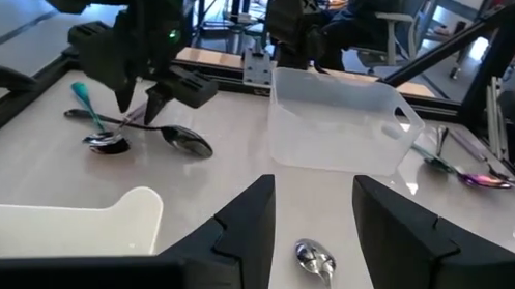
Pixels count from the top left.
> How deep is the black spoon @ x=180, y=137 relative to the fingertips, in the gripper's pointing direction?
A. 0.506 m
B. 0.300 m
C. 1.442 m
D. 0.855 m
B
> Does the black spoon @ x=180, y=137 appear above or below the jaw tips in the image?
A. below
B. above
B
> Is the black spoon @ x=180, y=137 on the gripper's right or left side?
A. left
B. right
A
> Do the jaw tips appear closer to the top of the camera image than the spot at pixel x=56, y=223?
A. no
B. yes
B
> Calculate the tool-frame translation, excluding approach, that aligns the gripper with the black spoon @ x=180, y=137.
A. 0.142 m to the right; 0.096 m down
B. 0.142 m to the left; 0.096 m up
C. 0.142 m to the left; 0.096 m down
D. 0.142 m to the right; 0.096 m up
C
